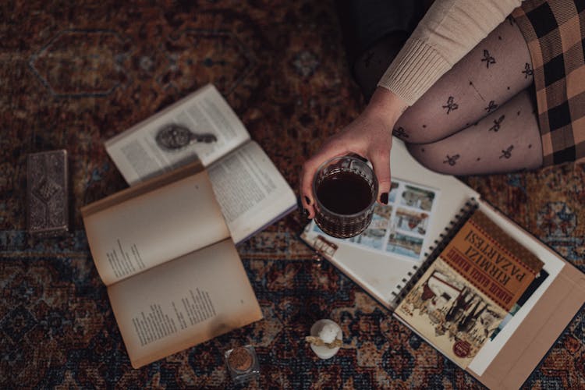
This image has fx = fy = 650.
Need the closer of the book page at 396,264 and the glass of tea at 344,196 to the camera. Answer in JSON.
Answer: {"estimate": "glass of tea"}
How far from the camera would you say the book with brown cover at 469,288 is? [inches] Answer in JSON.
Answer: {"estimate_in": 37.6}
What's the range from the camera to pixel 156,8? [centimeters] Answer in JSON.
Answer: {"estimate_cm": 114.7}
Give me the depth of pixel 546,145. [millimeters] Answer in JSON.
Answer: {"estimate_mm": 934}
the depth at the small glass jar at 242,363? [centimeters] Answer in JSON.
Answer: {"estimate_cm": 90.6}
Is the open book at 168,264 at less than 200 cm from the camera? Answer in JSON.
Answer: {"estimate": true}
